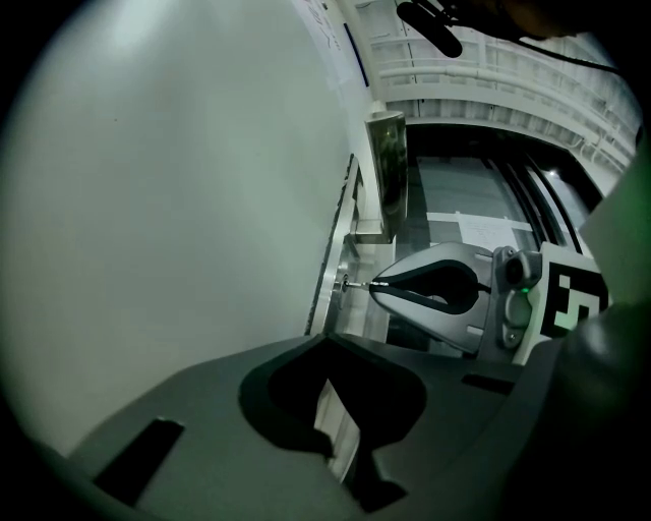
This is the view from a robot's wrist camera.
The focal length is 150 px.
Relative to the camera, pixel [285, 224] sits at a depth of 9.5 cm.
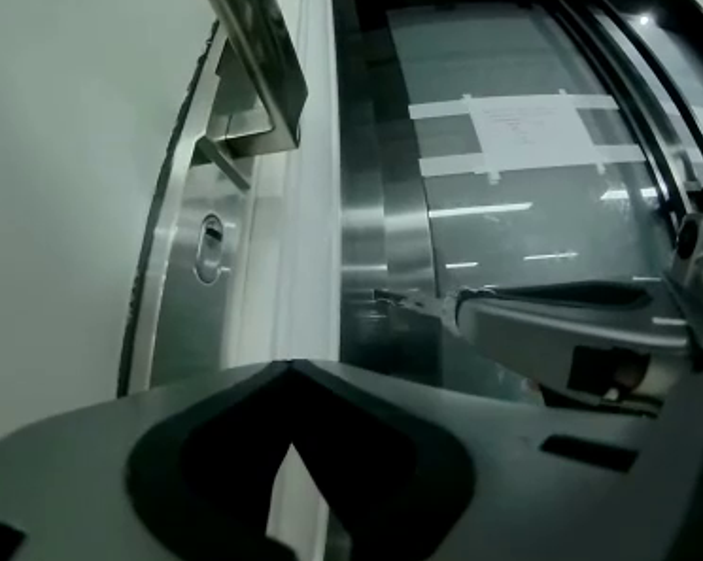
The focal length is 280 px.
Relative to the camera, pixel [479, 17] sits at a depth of 77.4 cm.
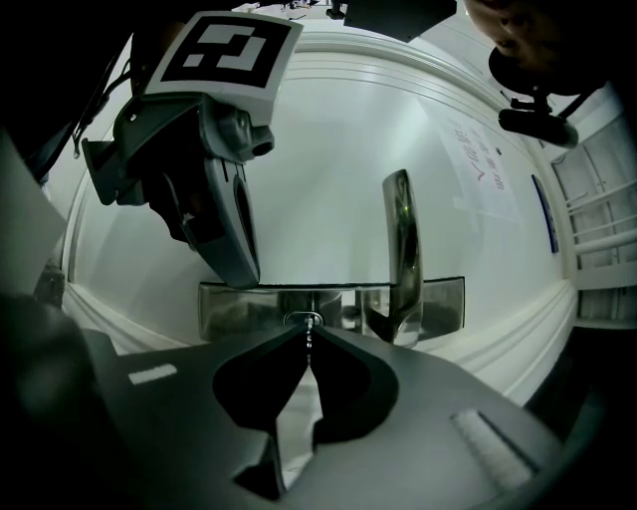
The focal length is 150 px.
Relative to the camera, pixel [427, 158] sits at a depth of 18.4 cm.
